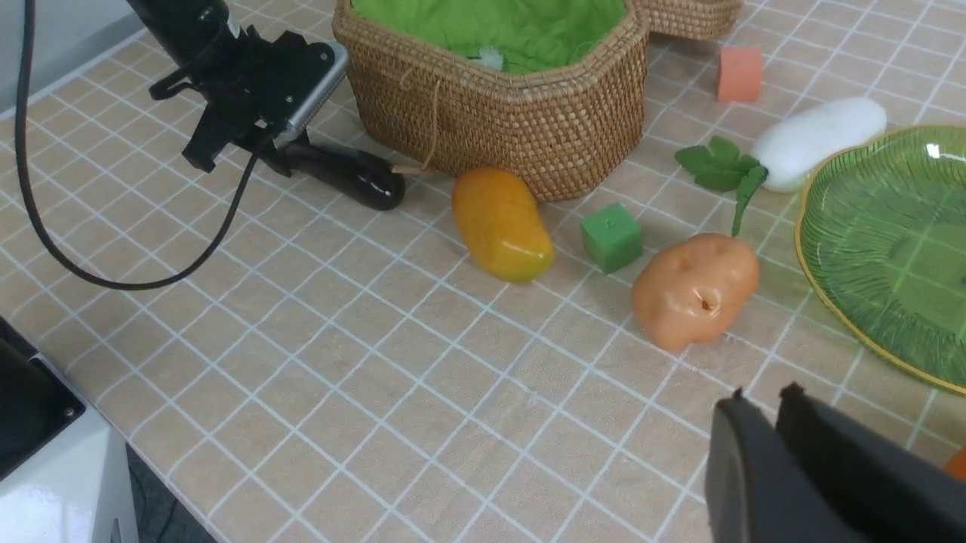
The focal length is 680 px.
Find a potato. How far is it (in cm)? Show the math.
Position in the image: (694, 290)
Edges: (636, 319), (759, 262)
Span in the image = sqrt((759 - 636)^2 + (319 - 262)^2) = 136 px
True span: about 9.0 cm
Distance = focal length * true span / span in the image = 680 * 9.0 / 136 = 45.0 cm
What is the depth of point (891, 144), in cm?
53.5
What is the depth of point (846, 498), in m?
0.083
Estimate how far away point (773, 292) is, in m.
0.506
